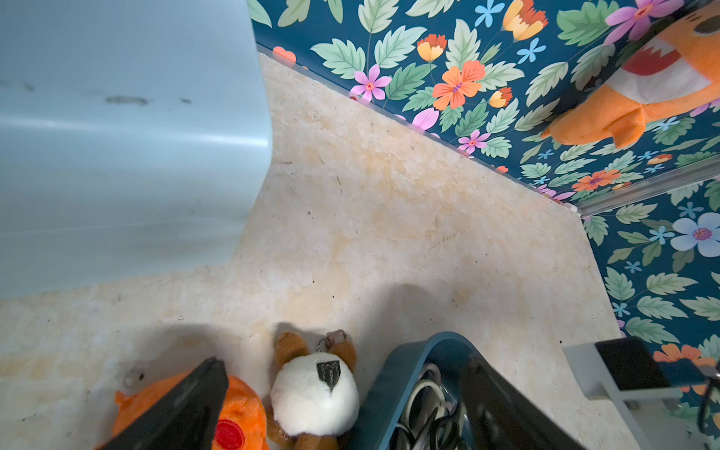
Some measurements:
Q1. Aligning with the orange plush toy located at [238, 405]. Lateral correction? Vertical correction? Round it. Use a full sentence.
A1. For a straight-on approach to the orange plush toy located at [238, 405], shift the end effector 4 centimeters to the left and 0 centimeters down.

